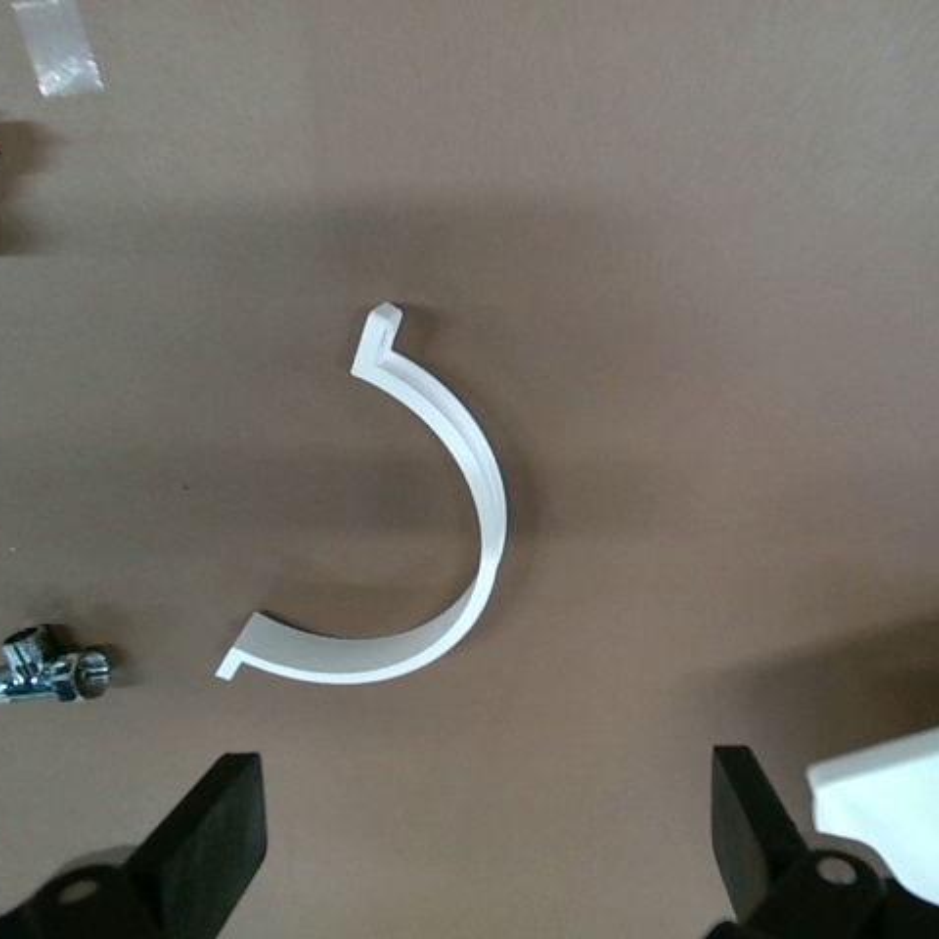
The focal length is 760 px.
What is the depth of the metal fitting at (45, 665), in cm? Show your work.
Real size ≈ 3.6 cm
Endpoints: (44, 624), (46, 697)
Size in pixels = sqrt((46 - 44)^2 + (697 - 624)^2) = 73 px
Distance from the camera = focal length * real size / size in pixels = 760 * 3.6 / 73 = 37.5 cm
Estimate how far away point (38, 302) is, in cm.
31.3
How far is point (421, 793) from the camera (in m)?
0.401
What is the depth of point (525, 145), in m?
0.274
